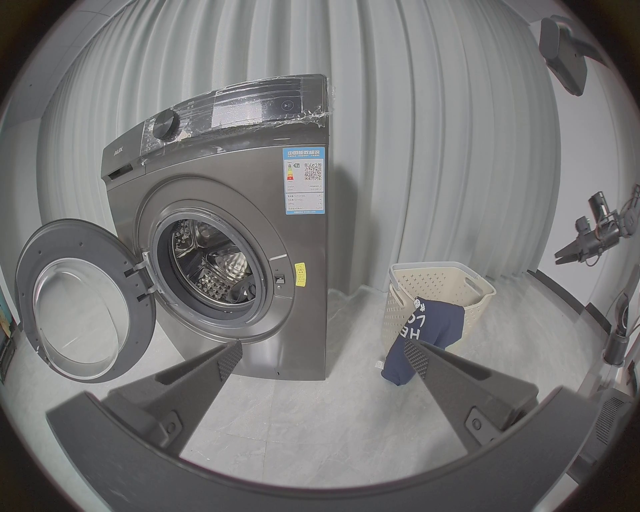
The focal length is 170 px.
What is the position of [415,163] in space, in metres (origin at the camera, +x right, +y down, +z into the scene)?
(0.493, -0.473, 0.757)

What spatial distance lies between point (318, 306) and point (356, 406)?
428 mm

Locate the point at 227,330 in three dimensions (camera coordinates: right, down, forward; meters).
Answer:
(-0.266, 0.216, 0.437)

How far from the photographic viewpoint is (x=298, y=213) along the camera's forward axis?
0.289 metres

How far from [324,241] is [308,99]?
0.237m

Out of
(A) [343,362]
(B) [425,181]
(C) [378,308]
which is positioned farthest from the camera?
(C) [378,308]

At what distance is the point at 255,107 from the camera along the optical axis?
207mm

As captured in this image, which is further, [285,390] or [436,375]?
[285,390]

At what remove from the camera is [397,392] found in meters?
0.489

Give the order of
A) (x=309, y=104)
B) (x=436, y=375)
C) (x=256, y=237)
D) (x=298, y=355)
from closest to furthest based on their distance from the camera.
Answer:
(x=436, y=375)
(x=309, y=104)
(x=256, y=237)
(x=298, y=355)

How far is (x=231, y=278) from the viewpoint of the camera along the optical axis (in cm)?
71.2

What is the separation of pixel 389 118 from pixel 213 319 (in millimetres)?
1069

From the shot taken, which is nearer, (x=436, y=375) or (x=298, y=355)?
(x=436, y=375)

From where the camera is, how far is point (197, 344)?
470mm

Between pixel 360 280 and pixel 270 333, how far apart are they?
72.0 centimetres

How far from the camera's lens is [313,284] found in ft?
1.154

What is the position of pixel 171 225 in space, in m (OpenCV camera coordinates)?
(-0.352, -0.072, 0.327)

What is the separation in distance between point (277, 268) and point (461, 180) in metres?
1.035

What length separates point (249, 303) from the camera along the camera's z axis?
0.472m

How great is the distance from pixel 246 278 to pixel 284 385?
0.418 m

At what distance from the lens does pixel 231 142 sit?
232mm

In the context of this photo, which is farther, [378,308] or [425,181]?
[378,308]

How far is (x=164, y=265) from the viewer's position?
1.214ft
